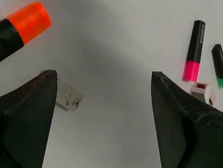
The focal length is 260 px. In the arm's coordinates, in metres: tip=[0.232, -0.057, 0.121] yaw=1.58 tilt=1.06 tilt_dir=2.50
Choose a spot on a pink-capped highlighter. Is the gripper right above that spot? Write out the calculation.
Pink-capped highlighter: at (194, 52)
Going straight down, the gripper lands at: (12, 56)
Gap right in the picture ≈ 0.311 m
Gap up in the picture ≈ -0.026 m
Picture right, in the arm's axes = (cos(yaw), sin(yaw)) = (cos(1.58), sin(1.58)) = (-0.009, 1.000)
Picture up, in the arm's axes = (-sin(yaw), cos(yaw)) = (-1.000, -0.009)
Move = gap right · picture right + gap up · picture up = 0.311 · (-0.009, 1.000) + (-0.026) · (-1.000, -0.009) = (0.023, 0.311) m
Target = tip + move = (0.232, -0.057) + (0.023, 0.311) = (0.255, 0.254) m
Length of the move = √(0.023² + 0.311²) = 0.312 m
Lined up (within 0.02 m)? 0.312 ≥ 0.02, so no
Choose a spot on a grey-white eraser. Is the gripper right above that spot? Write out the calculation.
Grey-white eraser: at (68, 96)
Going straight down, the gripper lands at: (12, 56)
Gap right in the picture ≈ 0.053 m
Gap up in the picture ≈ -0.045 m
Picture right, in the arm's axes = (cos(yaw), sin(yaw)) = (cos(1.58), sin(1.58)) = (-0.009, 1.000)
Picture up, in the arm's axes = (-sin(yaw), cos(yaw)) = (-1.000, -0.009)
Move = gap right · picture right + gap up · picture up = 0.053 · (-0.009, 1.000) + (-0.045) · (-1.000, -0.009) = (0.045, 0.053) m
Target = tip + move = (0.232, -0.057) + (0.045, 0.053) = (0.277, -0.004) m
Length of the move = √(0.045² + 0.053²) = 0.070 m
Lined up (within 0.02 m)? 0.070 ≥ 0.02, so no
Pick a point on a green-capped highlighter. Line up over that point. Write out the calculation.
Green-capped highlighter: at (221, 67)
Going straight down, the gripper lands at: (12, 56)
Gap right in the picture ≈ 0.428 m
Gap up in the picture ≈ -0.068 m
Picture right, in the arm's axes = (cos(yaw), sin(yaw)) = (cos(1.58), sin(1.58)) = (-0.009, 1.000)
Picture up, in the arm's axes = (-sin(yaw), cos(yaw)) = (-1.000, -0.009)
Move = gap right · picture right + gap up · picture up = 0.428 · (-0.009, 1.000) + (-0.068) · (-1.000, -0.009) = (0.064, 0.429) m
Target = tip + move = (0.232, -0.057) + (0.064, 0.429) = (0.296, 0.372) m
Length of the move = √(0.064² + 0.429²) = 0.434 m
Lined up before moving (within 0.02 m)? 0.434 ≥ 0.02, so no
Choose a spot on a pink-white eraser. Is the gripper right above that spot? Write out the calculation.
Pink-white eraser: at (203, 92)
Going straight down, the gripper lands at: (12, 56)
Gap right in the picture ≈ 0.327 m
Gap up in the picture ≈ -0.097 m
Picture right, in the arm's axes = (cos(yaw), sin(yaw)) = (cos(1.58), sin(1.58)) = (-0.009, 1.000)
Picture up, in the arm's axes = (-sin(yaw), cos(yaw)) = (-1.000, -0.009)
Move = gap right · picture right + gap up · picture up = 0.327 · (-0.009, 1.000) + (-0.097) · (-1.000, -0.009) = (0.094, 0.328) m
Target = tip + move = (0.232, -0.057) + (0.094, 0.328) = (0.326, 0.271) m
Length of the move = √(0.094² + 0.328²) = 0.341 m
Lined up (within 0.02 m)? 0.341 ≥ 0.02, so no
